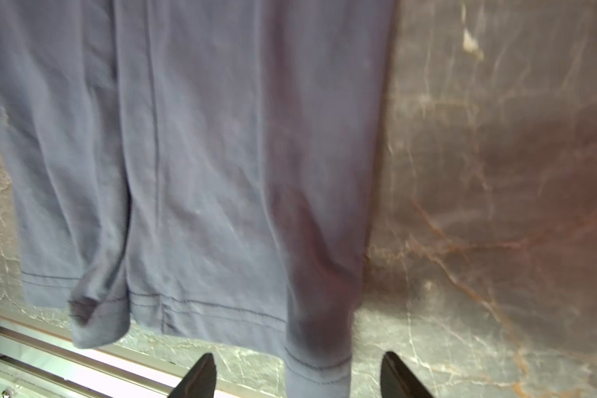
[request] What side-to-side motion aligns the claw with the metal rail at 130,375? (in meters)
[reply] Left: 0.125 meters
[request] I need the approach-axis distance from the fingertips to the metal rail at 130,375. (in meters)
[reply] ~0.068 meters
